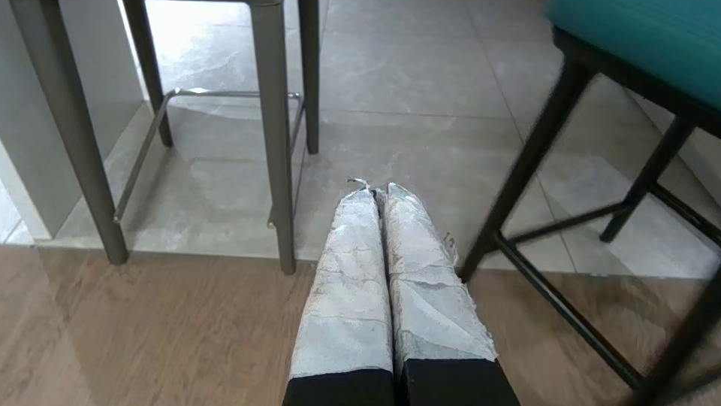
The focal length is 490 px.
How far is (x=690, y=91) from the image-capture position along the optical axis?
49.7cm

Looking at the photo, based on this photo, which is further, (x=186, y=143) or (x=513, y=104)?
(x=513, y=104)

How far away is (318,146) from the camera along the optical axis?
1.347m

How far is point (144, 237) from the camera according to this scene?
1039mm

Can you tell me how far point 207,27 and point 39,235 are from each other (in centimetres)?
115.8

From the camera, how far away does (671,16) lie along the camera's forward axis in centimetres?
48.6

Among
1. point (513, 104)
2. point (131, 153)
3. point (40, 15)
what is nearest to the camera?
point (40, 15)

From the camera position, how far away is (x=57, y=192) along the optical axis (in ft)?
3.359

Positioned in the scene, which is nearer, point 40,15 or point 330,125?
point 40,15

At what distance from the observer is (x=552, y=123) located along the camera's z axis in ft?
2.271

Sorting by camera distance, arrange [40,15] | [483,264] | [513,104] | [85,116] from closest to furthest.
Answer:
[40,15], [85,116], [483,264], [513,104]

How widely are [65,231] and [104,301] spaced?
23.8cm

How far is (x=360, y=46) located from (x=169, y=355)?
135.7 cm

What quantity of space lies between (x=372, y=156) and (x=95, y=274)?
2.392ft

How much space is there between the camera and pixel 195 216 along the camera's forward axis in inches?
43.29

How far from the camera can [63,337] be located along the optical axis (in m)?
0.843

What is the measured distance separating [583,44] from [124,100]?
3.885 ft

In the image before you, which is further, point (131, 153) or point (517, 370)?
point (131, 153)

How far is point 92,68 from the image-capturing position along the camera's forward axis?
45.96 inches

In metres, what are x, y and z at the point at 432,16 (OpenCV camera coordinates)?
(0.296, -0.761, 2.079)

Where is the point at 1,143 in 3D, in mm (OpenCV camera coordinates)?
(-645, -107, 849)

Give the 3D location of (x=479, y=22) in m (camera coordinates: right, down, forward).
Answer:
(0.480, -0.728, 2.055)

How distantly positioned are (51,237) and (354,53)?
1.185m
